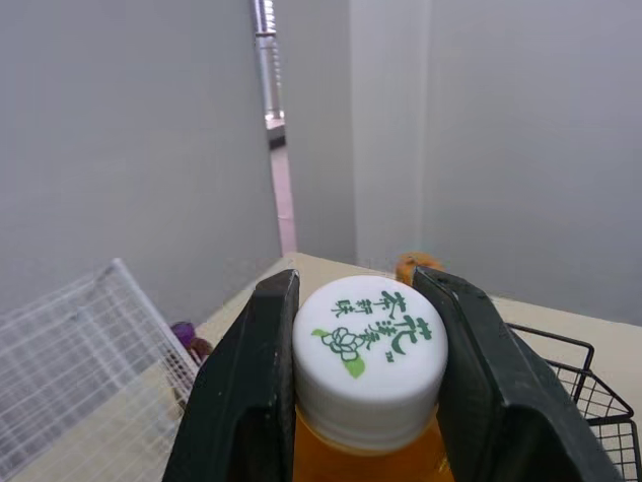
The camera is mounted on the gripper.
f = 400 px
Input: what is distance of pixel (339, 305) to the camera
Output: 3.2 inches
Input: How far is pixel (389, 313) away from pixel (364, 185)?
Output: 33.6 inches
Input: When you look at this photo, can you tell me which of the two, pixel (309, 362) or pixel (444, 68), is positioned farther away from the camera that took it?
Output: pixel (444, 68)
